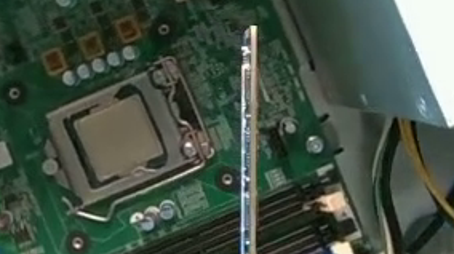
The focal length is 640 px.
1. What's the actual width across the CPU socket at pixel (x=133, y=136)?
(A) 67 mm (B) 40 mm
(A)
